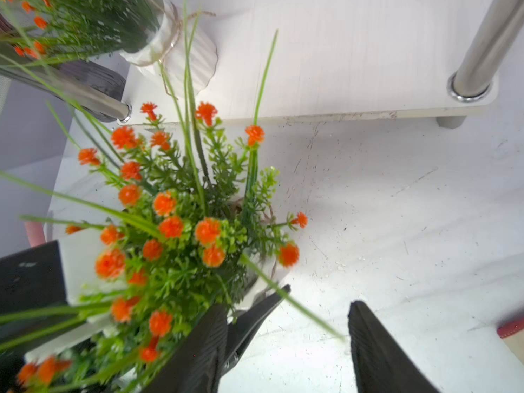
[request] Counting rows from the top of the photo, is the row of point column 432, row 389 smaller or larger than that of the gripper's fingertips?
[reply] Larger.
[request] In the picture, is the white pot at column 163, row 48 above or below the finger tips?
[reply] Above.
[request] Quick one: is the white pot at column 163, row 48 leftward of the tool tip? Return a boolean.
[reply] True
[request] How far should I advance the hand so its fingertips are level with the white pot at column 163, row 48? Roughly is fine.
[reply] Approx. 25 cm.
